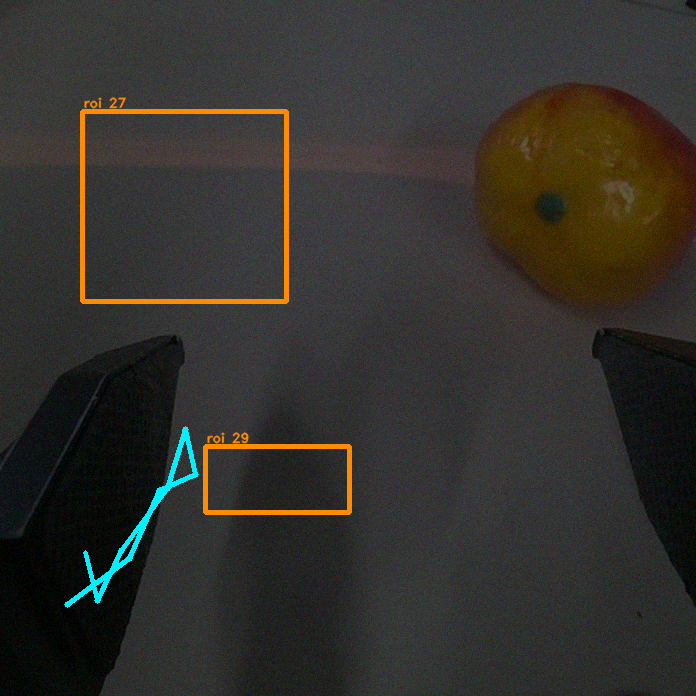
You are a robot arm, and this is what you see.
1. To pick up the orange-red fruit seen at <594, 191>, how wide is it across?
Maybe 5.9 cm.
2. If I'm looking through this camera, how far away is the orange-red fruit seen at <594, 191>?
14.5 cm from the camera.
